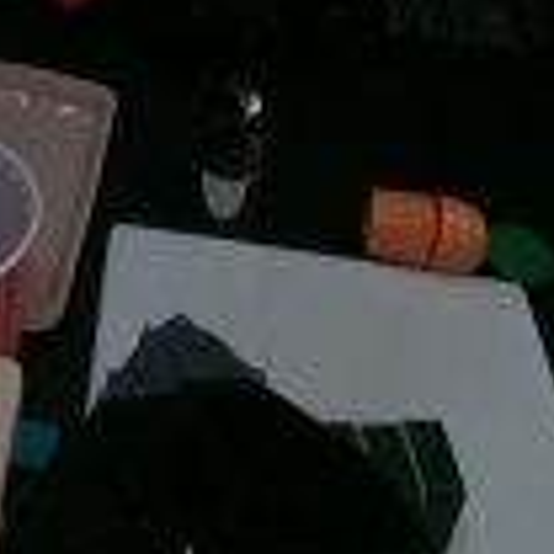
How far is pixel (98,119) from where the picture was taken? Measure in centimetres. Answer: 59.0 centimetres
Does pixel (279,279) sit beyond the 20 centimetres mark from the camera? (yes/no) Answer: yes
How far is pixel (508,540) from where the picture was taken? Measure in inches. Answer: 17.3 inches
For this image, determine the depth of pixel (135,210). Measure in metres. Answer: 0.544 metres
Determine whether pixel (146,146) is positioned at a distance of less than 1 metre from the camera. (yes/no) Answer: yes
